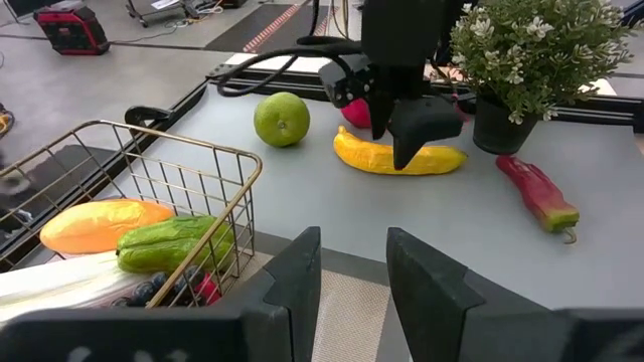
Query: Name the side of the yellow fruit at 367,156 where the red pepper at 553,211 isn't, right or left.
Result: Left.
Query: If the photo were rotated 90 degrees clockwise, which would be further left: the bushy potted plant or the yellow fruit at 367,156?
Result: The yellow fruit.
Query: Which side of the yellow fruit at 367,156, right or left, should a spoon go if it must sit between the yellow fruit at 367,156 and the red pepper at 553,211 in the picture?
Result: Right.
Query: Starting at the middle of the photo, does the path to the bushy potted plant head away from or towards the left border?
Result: Away from.
